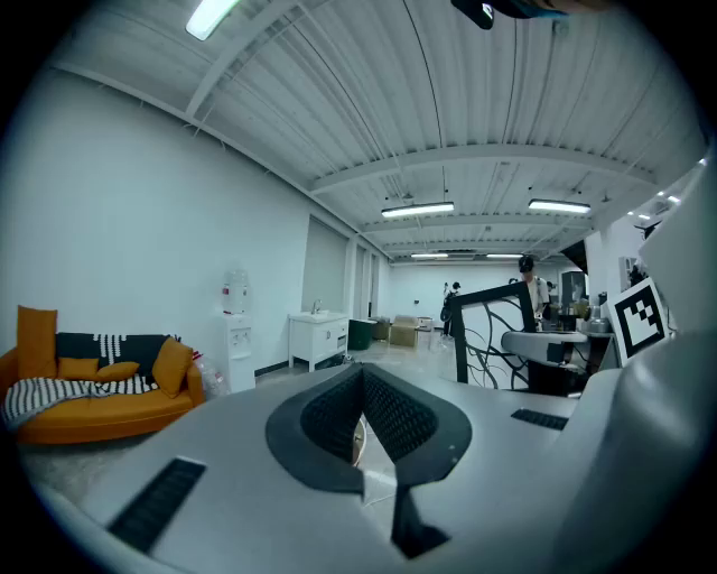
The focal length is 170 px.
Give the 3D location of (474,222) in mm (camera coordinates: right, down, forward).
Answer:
(2384, -1260, 3063)

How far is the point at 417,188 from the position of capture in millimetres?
2514

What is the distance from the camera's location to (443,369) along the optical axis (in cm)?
255.5

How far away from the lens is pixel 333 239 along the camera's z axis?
3.66 metres

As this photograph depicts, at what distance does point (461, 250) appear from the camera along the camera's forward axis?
470.4cm

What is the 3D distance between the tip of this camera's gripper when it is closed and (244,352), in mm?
1991

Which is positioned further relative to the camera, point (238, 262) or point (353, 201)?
point (353, 201)

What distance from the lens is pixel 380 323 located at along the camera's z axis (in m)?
4.41

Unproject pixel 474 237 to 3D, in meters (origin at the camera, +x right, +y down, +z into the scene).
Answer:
(3.177, -1.270, 4.145)

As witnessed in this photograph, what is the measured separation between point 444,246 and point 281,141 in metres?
4.67

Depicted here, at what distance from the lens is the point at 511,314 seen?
0.599 ft

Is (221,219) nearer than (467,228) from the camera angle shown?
Yes

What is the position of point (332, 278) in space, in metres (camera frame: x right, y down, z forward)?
(-0.630, -0.084, 3.659)

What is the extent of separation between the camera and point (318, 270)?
325.0 cm

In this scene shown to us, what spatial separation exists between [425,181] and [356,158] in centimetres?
109.6

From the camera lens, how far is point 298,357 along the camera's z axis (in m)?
2.31

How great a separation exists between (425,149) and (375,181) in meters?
0.92

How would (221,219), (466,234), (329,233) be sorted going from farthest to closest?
1. (466,234)
2. (329,233)
3. (221,219)

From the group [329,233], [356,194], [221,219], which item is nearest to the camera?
[221,219]

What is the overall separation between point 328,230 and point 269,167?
180.5 cm

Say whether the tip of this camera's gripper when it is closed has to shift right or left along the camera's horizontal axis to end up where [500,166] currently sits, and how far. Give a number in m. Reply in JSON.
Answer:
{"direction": "right", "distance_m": 1.892}

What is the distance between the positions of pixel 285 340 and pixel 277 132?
108.76 inches

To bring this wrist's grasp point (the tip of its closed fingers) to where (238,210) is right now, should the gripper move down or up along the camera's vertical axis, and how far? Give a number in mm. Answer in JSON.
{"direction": "up", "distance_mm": 907}

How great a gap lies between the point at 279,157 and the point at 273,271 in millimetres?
1590

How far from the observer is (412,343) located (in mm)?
3912

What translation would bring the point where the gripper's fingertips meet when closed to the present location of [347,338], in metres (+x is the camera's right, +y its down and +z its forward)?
(-0.280, 1.100, 3.283)
